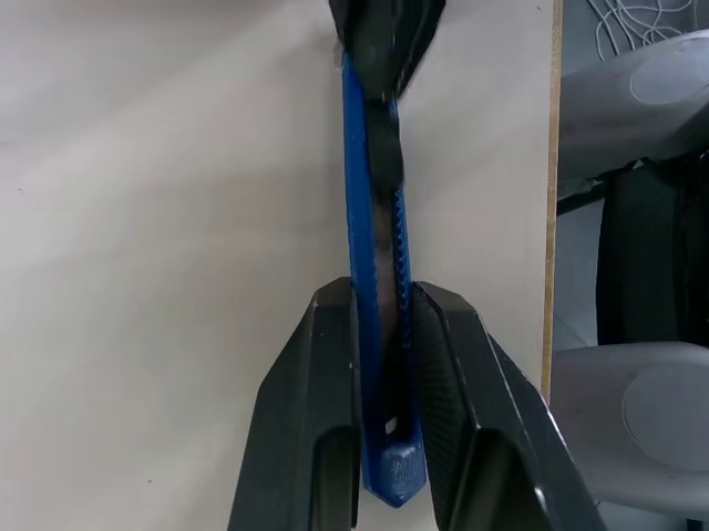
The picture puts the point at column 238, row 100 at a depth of 0.117 m.
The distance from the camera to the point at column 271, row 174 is 0.113 m.
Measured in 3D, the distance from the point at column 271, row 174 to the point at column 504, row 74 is 0.077 m.
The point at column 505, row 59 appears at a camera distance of 0.133 m.
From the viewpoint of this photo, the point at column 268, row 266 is 0.106 m away.
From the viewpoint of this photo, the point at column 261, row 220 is 0.109 m away.
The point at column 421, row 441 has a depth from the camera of 0.089 m.
